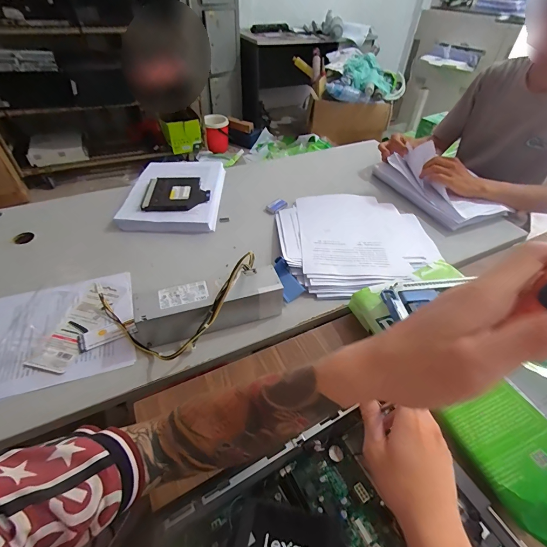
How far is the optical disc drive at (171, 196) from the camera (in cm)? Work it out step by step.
Endpoints: (143, 196), (210, 196)
True size ≈ 16.9 cm
Size in pixels = 210 − 143 = 67 px
Focal length ≈ 310 px
Distance from the camera = focal length × true size / size in pixels = 310 × 16.9 / 67 = 78.2 cm
